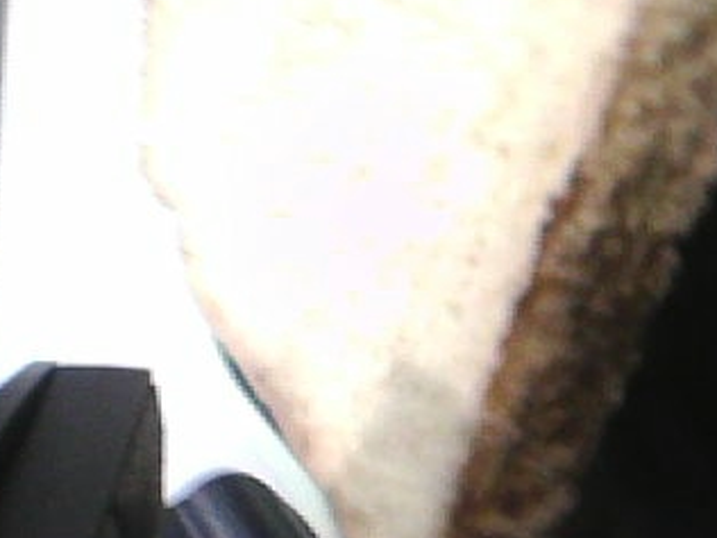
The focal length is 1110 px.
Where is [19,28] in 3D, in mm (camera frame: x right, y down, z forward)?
(-157, -111, 511)

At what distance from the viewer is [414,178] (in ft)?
0.436

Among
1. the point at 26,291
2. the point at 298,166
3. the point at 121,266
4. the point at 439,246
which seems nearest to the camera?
the point at 439,246

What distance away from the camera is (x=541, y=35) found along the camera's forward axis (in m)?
0.115

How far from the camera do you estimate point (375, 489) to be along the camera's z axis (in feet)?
0.453

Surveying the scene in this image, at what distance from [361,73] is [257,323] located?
4.3 centimetres

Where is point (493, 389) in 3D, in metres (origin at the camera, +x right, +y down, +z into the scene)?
(0.015, 0.013, 0.121)

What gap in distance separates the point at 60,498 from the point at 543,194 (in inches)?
2.18

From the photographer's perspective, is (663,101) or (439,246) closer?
(663,101)

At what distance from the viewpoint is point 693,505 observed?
0.315 feet

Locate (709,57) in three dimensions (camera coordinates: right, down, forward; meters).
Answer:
(0.034, -0.020, 0.106)

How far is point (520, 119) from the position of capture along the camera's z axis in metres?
0.118

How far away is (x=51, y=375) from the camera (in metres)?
0.112

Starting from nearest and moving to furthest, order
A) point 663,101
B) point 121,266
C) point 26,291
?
point 663,101 → point 121,266 → point 26,291

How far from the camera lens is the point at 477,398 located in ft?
0.404

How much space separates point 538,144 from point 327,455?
0.179ft

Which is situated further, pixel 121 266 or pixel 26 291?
pixel 26 291

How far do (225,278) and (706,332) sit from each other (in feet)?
0.264

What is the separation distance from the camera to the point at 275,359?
0.527ft

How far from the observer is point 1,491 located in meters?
0.095

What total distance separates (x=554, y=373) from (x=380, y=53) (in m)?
0.047

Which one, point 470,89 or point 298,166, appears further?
point 298,166

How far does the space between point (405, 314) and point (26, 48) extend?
1.370 feet
